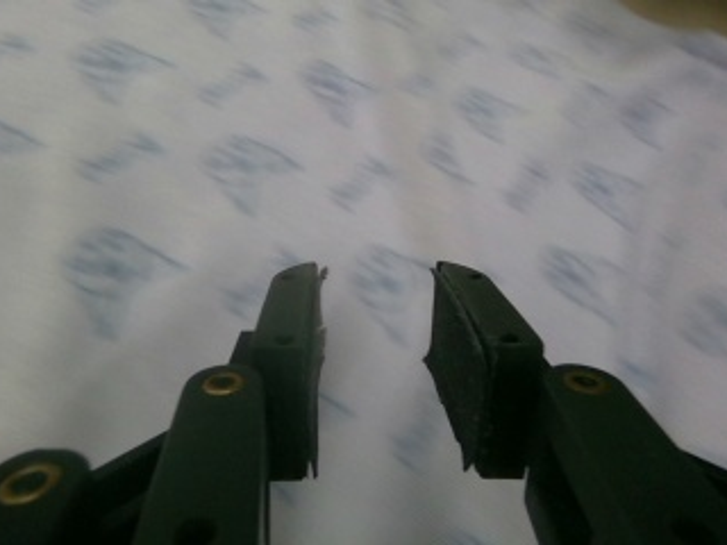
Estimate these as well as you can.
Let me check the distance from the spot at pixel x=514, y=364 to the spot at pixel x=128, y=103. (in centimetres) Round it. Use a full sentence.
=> distance from the spot at pixel x=514, y=364 to the spot at pixel x=128, y=103 is roughly 15 centimetres
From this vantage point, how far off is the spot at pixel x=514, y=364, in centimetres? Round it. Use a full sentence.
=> The spot at pixel x=514, y=364 has a depth from the camera of 7 centimetres.
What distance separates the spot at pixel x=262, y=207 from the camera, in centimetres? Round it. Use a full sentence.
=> The spot at pixel x=262, y=207 lies at roughly 16 centimetres from the camera.
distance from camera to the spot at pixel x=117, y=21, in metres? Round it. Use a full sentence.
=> The camera is separated from the spot at pixel x=117, y=21 by 0.18 metres.
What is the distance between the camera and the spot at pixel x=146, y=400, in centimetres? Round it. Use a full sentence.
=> From the viewpoint of this photo, the spot at pixel x=146, y=400 is 12 centimetres away.
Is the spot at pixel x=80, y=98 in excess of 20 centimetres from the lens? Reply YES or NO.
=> NO.
